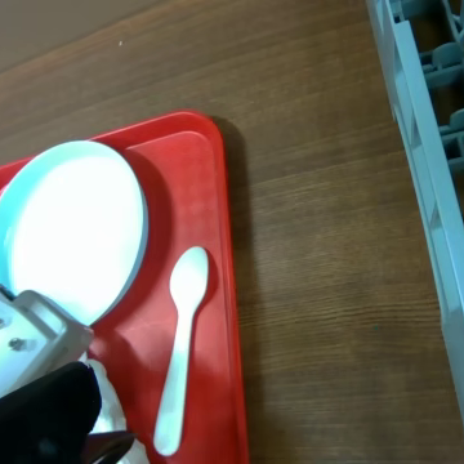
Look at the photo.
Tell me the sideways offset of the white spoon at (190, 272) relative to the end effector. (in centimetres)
left: 8.2 cm
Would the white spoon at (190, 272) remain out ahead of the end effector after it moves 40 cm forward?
no
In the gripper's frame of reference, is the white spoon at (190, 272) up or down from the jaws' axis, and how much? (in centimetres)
down: 9.8 cm
